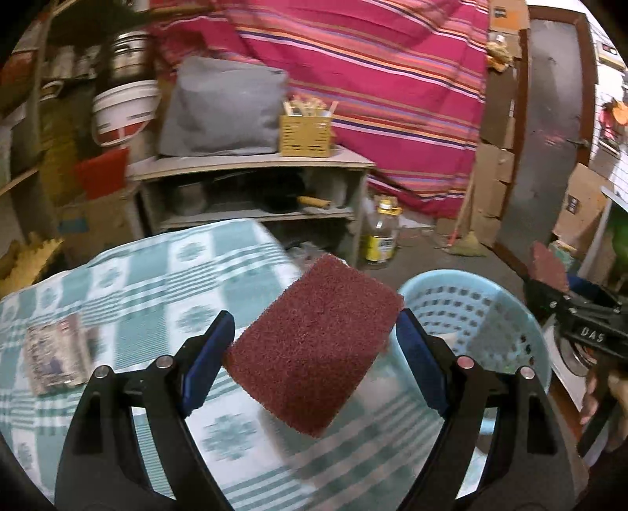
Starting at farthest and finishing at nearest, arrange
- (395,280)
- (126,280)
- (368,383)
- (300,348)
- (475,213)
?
(475,213), (395,280), (126,280), (368,383), (300,348)

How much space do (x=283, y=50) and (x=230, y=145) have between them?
50.4cm

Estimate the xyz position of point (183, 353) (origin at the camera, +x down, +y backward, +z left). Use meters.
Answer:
(0.036, -0.071, 0.046)

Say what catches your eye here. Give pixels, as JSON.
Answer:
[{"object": "printed packet", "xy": [55, 360]}]

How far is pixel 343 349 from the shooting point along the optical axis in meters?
0.101

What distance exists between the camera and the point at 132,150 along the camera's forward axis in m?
0.669

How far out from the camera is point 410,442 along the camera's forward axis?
0.473 ft

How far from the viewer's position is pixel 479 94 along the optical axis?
3.278 feet

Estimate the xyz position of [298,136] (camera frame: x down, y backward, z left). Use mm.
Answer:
(-348, -684, 48)

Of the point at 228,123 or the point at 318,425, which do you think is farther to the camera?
the point at 228,123

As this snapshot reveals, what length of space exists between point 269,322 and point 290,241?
0.911 m

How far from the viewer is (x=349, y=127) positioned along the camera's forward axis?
98.7cm

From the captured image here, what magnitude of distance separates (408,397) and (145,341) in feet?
0.950

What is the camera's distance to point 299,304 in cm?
11.4

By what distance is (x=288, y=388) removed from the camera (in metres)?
0.088

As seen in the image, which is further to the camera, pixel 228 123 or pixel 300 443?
pixel 228 123

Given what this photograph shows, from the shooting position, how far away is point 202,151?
2.410 ft

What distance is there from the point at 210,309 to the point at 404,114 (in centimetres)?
118.5
